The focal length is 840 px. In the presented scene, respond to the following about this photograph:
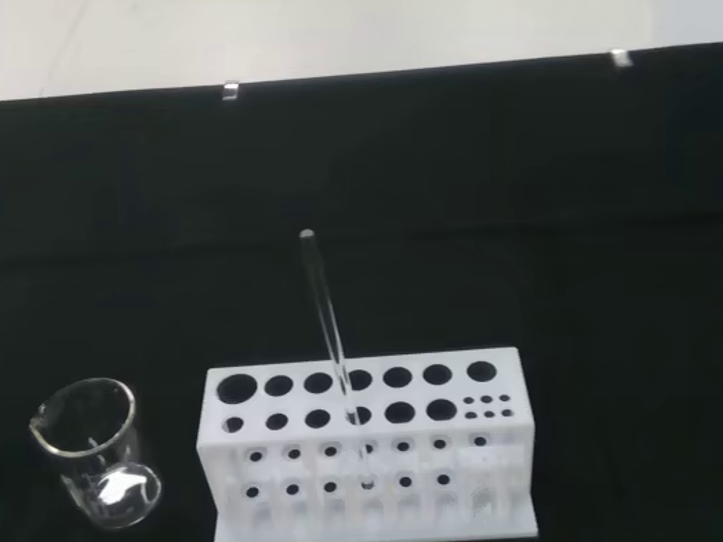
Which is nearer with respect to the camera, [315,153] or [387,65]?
[315,153]

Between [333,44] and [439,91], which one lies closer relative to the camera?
[439,91]

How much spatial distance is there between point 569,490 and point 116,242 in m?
0.519

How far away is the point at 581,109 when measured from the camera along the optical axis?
100.8cm

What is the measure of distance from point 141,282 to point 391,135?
0.346 m

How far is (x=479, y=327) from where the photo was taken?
751 mm

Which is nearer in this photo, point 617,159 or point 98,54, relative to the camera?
point 617,159

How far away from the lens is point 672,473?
62.5cm

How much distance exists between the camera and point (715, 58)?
42.34 inches

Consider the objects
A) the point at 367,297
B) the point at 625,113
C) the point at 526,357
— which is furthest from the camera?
the point at 625,113

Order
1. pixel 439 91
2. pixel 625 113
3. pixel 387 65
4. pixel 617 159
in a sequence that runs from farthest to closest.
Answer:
pixel 387 65
pixel 439 91
pixel 625 113
pixel 617 159

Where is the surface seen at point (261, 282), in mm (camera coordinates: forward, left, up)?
(818, 97, -11)

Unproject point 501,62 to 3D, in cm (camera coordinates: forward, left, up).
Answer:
(111.1, -18.3, 27.3)

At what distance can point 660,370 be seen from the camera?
70.1cm

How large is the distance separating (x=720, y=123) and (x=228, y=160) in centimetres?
56.2

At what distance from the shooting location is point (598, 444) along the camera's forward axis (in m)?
0.649

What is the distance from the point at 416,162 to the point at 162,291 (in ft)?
1.054

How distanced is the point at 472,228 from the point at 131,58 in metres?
0.583

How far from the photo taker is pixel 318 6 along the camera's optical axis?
1.185 meters

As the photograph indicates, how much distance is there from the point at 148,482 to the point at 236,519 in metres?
0.076

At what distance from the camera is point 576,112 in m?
1.004

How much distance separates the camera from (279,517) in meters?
0.596

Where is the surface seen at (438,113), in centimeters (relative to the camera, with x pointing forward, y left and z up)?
(102.5, -9.3, 19.1)
